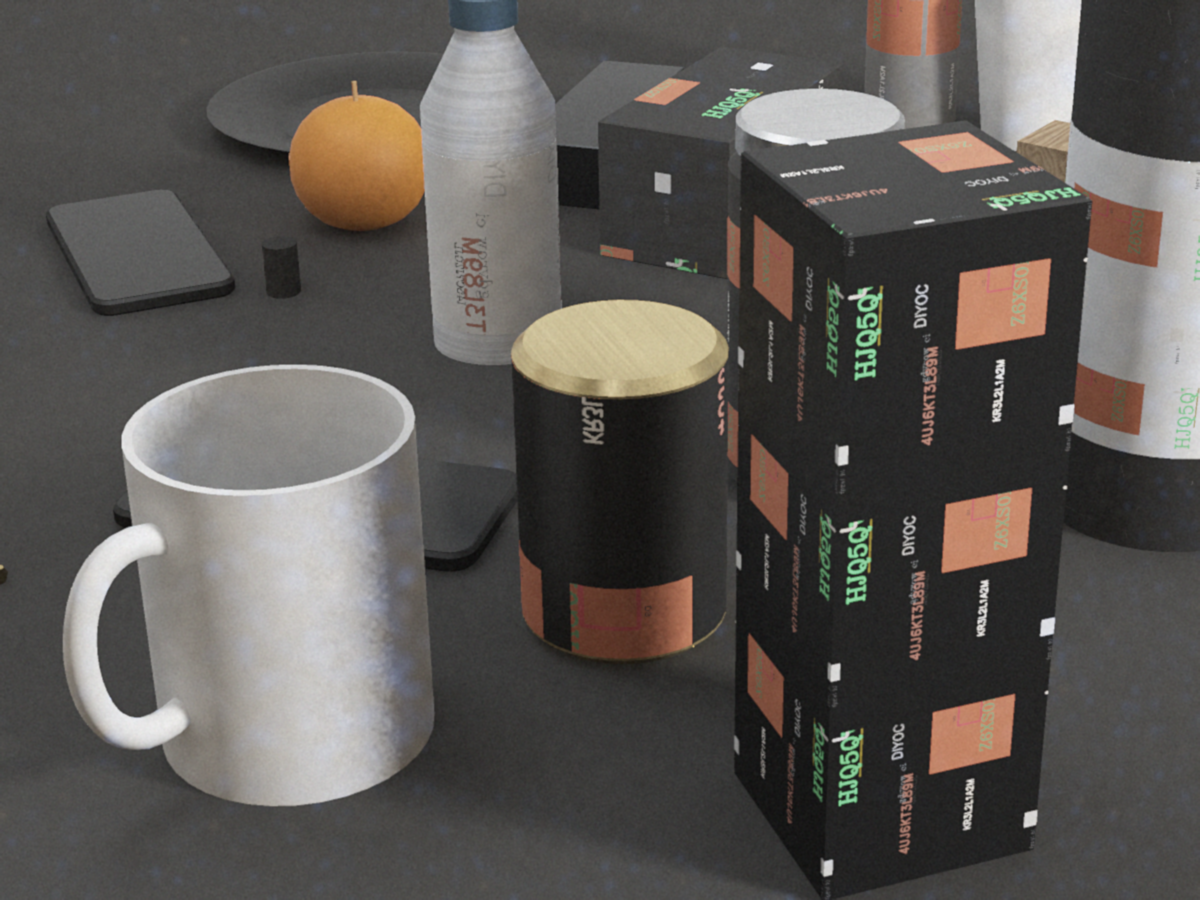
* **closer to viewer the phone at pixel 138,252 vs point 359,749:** Point 359,749
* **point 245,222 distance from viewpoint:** 1140 millimetres
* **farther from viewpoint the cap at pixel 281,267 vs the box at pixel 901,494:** The cap
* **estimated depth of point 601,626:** 740 millimetres
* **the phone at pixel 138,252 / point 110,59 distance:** 372 millimetres
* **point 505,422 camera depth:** 922 millimetres
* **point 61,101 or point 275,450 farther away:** Point 61,101
